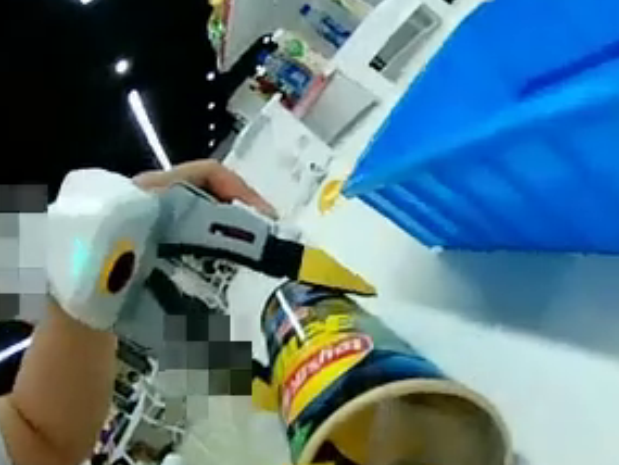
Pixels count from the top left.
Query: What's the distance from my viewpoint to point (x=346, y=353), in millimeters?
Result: 140
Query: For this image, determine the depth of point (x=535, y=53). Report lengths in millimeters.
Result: 268
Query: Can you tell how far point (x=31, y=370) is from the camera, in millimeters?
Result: 352
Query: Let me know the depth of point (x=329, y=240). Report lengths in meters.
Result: 0.618
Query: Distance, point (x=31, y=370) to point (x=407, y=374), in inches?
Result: 15.0
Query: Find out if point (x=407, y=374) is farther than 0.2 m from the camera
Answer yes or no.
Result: no
